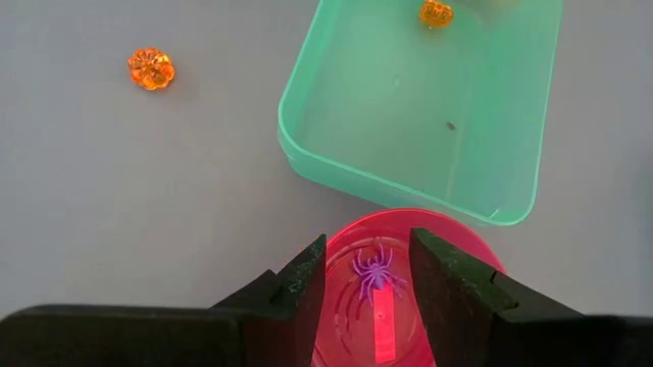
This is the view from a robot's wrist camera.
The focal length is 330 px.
In camera coordinates, the bare tabletop at (123, 204) has a depth of 179 millimeters.
Seen from the camera, of the teal container at (305, 153) and the purple spider at (377, 270) the further one is the purple spider.
Of the two, the point at (100, 278) and the point at (509, 106), the one nearest the camera is the point at (100, 278).
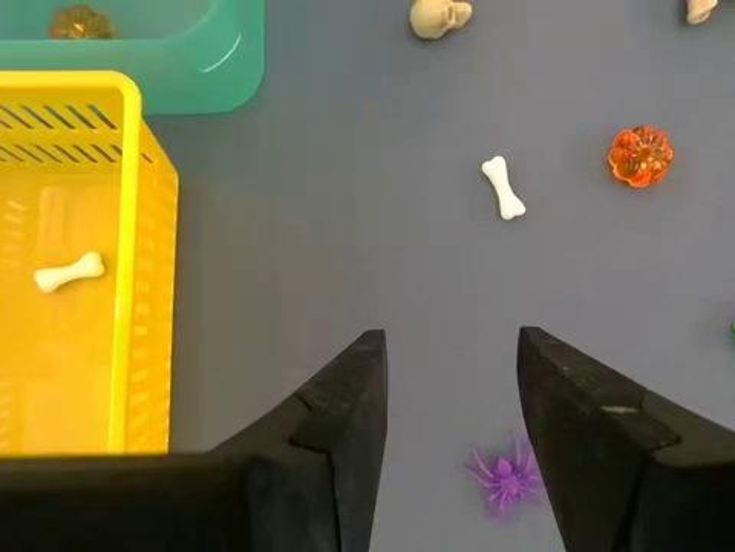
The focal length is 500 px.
In camera coordinates, the point at (282, 365) has a depth of 198 millimeters.
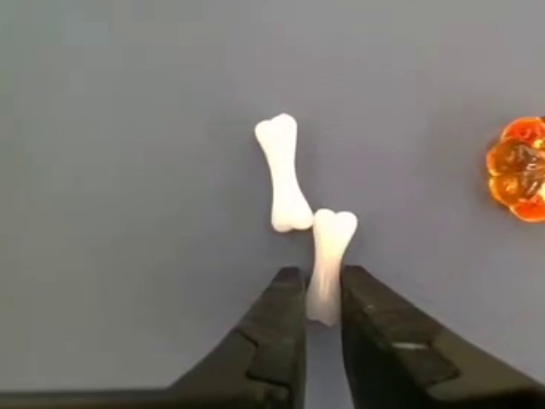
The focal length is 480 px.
In camera coordinates, the small white bone at (327, 265) has a depth of 104 millimeters.
